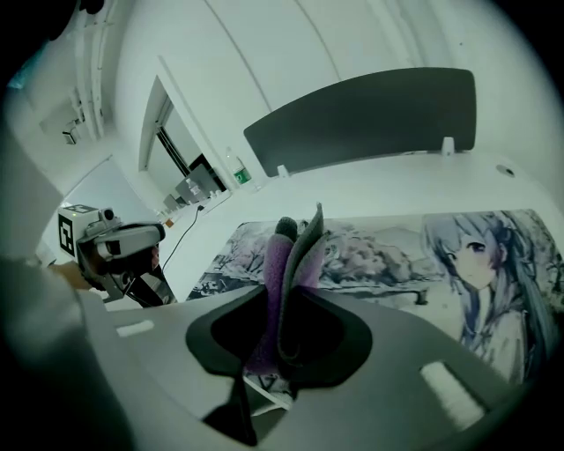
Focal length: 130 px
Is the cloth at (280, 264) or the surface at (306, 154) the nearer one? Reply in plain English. The cloth at (280, 264) is closest.
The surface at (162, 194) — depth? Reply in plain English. 2004 millimetres.
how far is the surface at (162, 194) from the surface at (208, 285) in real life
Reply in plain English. About 2798 millimetres.
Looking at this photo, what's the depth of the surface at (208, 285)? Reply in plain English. 272 millimetres.
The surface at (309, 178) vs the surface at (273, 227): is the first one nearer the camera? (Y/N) N.
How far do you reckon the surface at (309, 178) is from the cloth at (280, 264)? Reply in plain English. About 413 millimetres.
